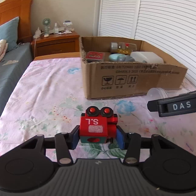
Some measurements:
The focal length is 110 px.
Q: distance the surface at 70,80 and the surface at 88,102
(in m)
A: 0.088
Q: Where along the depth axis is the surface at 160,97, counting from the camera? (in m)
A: 0.163
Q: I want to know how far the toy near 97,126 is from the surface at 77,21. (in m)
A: 1.485
